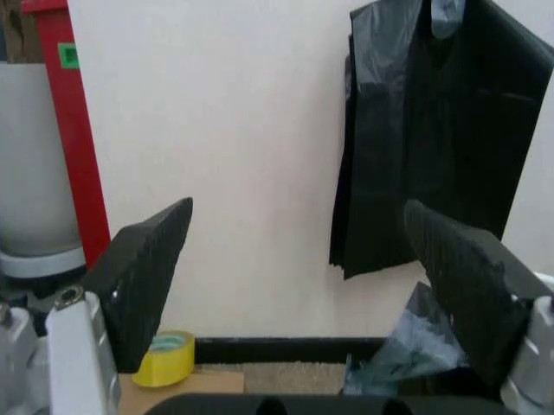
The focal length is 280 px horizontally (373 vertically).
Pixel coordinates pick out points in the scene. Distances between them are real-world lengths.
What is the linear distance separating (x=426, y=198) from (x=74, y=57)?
29.82 inches

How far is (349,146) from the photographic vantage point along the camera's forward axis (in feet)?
1.465

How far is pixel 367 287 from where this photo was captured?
1.969ft

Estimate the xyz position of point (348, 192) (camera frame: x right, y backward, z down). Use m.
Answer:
(0.121, -0.469, -0.023)

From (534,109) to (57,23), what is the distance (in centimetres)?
91.0

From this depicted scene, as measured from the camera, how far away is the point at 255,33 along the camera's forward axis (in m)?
0.476

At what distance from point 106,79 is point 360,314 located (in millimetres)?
615

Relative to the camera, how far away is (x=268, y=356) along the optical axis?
0.639 meters

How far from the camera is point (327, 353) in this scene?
635 mm

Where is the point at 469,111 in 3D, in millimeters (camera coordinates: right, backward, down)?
(319, -457, -124)

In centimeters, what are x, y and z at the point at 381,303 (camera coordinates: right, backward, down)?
(22.9, -61.0, 15.1)

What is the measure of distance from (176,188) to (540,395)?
54.8 centimetres

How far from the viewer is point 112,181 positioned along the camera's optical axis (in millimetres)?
544

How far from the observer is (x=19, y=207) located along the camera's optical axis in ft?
2.418

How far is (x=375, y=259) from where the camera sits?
50.7 cm

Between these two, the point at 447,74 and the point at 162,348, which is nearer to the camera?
the point at 447,74

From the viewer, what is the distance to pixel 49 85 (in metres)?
0.685

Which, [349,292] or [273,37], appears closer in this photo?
[273,37]

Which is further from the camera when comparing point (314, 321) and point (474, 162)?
point (314, 321)

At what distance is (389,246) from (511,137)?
23.4cm

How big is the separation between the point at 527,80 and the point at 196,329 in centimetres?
69.3
